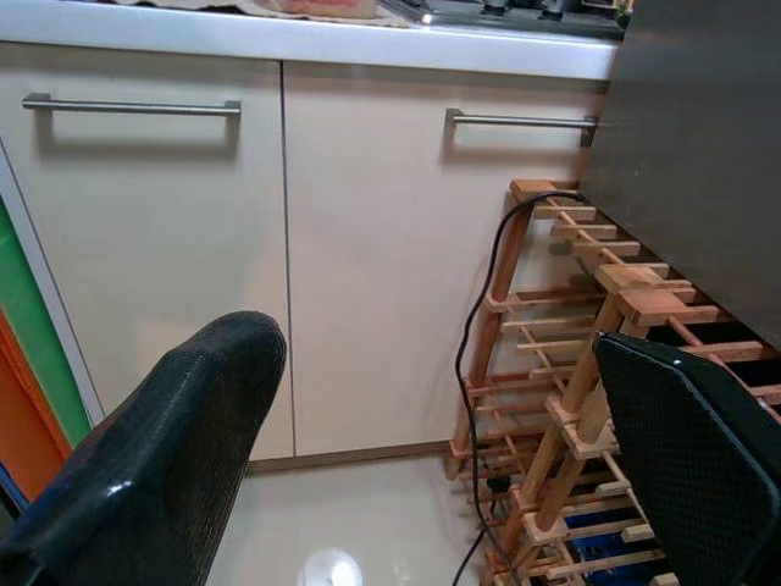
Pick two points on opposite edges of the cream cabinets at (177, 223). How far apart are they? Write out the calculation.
Real size ≈ 28.2 cm
Endpoints: (36, 228), (283, 220)
Apparent size = sqrt((283 - 36)^2 + (228 - 220)^2) = 247 px
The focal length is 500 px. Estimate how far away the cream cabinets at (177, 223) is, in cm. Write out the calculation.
Depth = focal length * real size / apparent size = 500 * 28.2 / 247 = 57.1 cm
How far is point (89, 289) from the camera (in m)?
0.635
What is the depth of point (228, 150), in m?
0.560
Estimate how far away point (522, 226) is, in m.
0.658
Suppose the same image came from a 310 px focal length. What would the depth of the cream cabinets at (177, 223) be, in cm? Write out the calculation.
Depth = focal length * real size / apparent size = 310 * 28.2 / 247 = 35.4 cm
